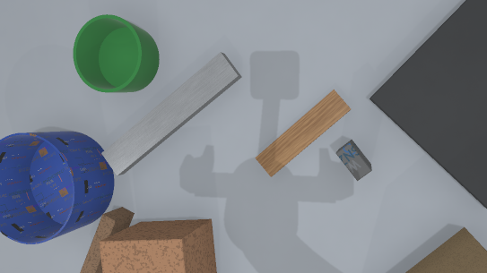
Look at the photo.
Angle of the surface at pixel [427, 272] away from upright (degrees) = 0°
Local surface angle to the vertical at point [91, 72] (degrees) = 4°
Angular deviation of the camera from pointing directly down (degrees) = 17°
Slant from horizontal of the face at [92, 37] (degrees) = 86°
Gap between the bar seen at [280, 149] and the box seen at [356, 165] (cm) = 2.3 centimeters
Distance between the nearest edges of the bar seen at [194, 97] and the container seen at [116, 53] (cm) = 2.9 centimeters
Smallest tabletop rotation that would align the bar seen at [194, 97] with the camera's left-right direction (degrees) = 37°
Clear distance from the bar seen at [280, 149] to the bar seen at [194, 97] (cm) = 7.6 centimeters
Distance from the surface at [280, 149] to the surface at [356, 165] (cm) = 9.4 centimeters
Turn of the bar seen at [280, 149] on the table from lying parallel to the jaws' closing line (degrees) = 41°
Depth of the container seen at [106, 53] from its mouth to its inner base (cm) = 3.5 centimeters
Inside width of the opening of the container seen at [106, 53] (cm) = 7.3 centimeters
